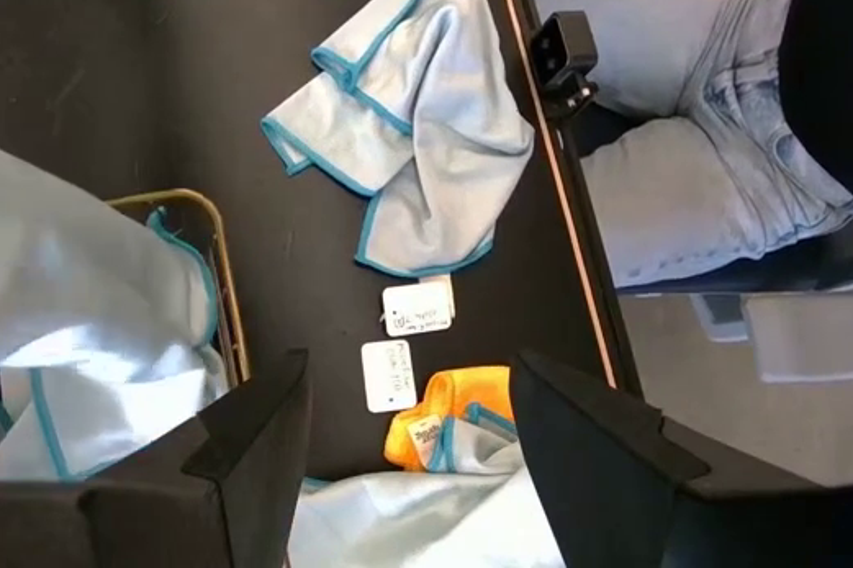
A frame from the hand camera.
The in-plane displacement between the gripper axis and the orange cloth @ (470, 385) amounts to 63 millimeters right and 141 millimeters down.
Right now, the small white tag @ (387, 354) is 282 millimeters from the gripper tips.
The gap from the gripper tips to the blue-edged towel @ (401, 120) is around 325 millimeters.
As far as I can tell, the orange cloth @ (470, 385) is 370 millimeters from the camera.
